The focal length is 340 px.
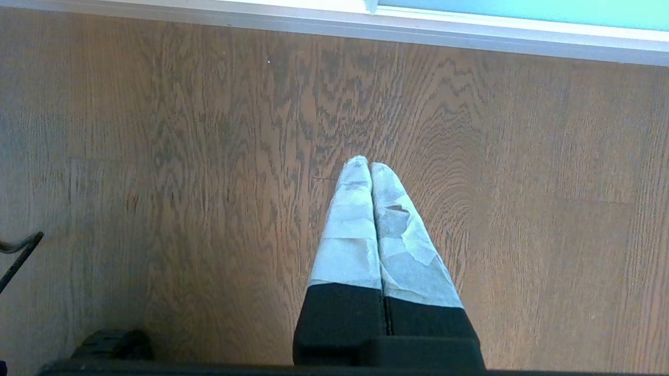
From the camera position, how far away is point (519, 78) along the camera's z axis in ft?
1.790

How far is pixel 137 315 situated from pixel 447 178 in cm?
57.6

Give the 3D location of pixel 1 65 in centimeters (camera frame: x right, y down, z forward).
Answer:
(-52.7, -19.3, 54.2)

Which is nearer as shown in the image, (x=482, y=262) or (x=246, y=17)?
(x=246, y=17)

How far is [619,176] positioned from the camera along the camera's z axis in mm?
567

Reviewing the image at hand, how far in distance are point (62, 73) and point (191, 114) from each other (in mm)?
214

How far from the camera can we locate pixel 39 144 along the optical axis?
1.819 feet

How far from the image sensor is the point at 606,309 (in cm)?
59.4

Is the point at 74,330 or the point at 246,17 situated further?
the point at 74,330

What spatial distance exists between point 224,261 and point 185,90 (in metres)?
0.287

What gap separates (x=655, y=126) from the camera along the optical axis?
55.7cm

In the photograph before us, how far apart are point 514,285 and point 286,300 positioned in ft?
1.293

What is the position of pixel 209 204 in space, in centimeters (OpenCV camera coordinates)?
(-20.7, 2.7, 56.6)

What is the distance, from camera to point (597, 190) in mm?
569

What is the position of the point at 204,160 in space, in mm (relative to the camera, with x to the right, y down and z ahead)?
(-211, -45, 559)

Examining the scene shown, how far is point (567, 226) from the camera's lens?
22.67 inches

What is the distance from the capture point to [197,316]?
58.6 cm

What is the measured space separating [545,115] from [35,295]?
35.70 inches

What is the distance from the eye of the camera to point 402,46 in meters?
0.540

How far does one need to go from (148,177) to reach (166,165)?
36 millimetres
